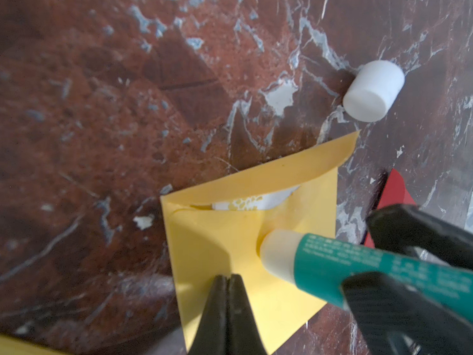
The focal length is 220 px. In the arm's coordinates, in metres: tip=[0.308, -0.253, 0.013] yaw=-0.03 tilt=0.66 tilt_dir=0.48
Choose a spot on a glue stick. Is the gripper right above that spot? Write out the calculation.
Glue stick: at (354, 265)
Going straight down, the gripper lands at: (222, 279)
Offset right in the picture ≈ 0.027 m
Offset up in the picture ≈ 0.020 m
Picture right, in the arm's axes = (cos(yaw), sin(yaw)) = (cos(-0.03), sin(-0.03)) = (1.000, -0.030)
Picture up, in the arm's axes = (-sin(yaw), cos(yaw)) = (0.030, 1.000)
Move = offset right × picture right + offset up × picture up = 0.027 × (1.000, -0.030) + 0.020 × (0.030, 1.000) = (0.028, 0.019) m
Goal = tip + move = (0.308, -0.253) + (0.028, 0.019) = (0.336, -0.234) m
Distance to move = √(0.028² + 0.019²) = 0.034 m
Lined up (within 0.02 m)? 0.034 ≥ 0.02, so no
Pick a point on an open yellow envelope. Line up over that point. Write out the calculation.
Open yellow envelope: at (211, 236)
Going straight down, the gripper lands at: (222, 279)
Offset right in the picture ≈ -0.007 m
Offset up in the picture ≈ 0.023 m
Picture right, in the arm's axes = (cos(yaw), sin(yaw)) = (cos(-0.03), sin(-0.03)) = (1.000, -0.030)
Picture up, in the arm's axes = (-sin(yaw), cos(yaw)) = (0.030, 1.000)
Move = offset right × picture right + offset up × picture up = -0.007 × (1.000, -0.030) + 0.023 × (0.030, 1.000) = (-0.006, 0.023) m
Goal = tip + move = (0.308, -0.253) + (-0.006, 0.023) = (0.302, -0.230) m
Distance to move = √((-0.006)² + 0.023²) = 0.024 m
Lined up to begin with (within 0.02 m)? 0.024 ≥ 0.02, so no
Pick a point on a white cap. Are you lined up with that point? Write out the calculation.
White cap: at (373, 91)
Going straight down, the gripper lands at: (222, 279)
Offset right in the picture ≈ 0.081 m
Offset up in the picture ≈ 0.082 m
Picture right, in the arm's axes = (cos(yaw), sin(yaw)) = (cos(-0.03), sin(-0.03)) = (1.000, -0.030)
Picture up, in the arm's axes = (-sin(yaw), cos(yaw)) = (0.030, 1.000)
Move = offset right × picture right + offset up × picture up = 0.081 × (1.000, -0.030) + 0.082 × (0.030, 1.000) = (0.083, 0.080) m
Goal = tip + move = (0.308, -0.253) + (0.083, 0.080) = (0.391, -0.173) m
Distance to move = √(0.083² + 0.080²) = 0.115 m
Lined up (within 0.02 m)? 0.115 ≥ 0.02, so no
